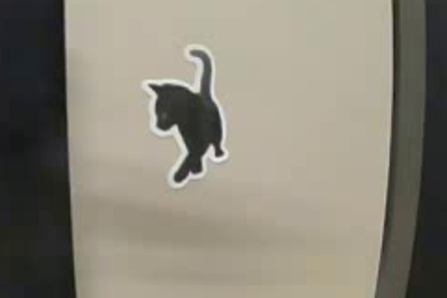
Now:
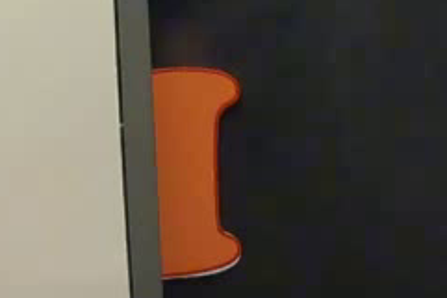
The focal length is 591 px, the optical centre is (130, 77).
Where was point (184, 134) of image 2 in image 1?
hidden
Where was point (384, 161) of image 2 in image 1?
out of view
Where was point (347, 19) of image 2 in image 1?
out of view
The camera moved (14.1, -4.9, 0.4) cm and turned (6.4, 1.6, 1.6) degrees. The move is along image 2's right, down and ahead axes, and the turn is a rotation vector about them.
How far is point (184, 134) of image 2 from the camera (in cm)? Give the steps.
Same point in image 1: hidden, so can't triangulate
Estimated depth ≈ 74.6 cm
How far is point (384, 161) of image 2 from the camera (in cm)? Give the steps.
Same point in image 1: out of view, so can't triangulate
Estimated depth ≈ 76.2 cm
